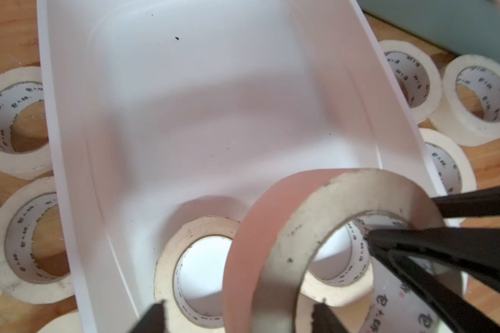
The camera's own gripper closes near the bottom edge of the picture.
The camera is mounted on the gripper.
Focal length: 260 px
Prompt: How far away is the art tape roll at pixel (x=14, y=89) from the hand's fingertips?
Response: 0.341 m

